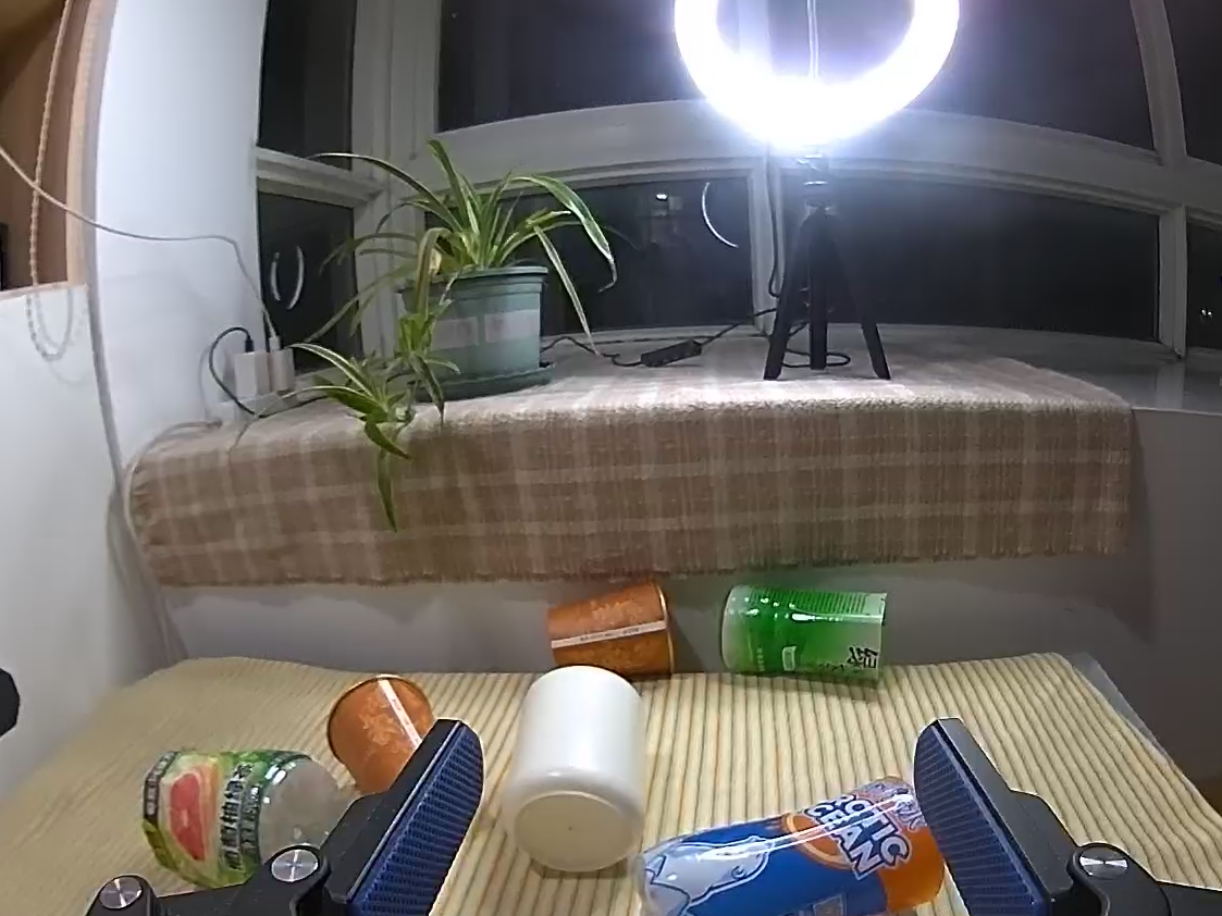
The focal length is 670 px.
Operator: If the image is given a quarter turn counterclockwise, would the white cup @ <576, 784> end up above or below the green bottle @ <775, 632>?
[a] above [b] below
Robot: b
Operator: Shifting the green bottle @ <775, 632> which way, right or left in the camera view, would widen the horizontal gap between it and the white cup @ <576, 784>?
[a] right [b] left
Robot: a
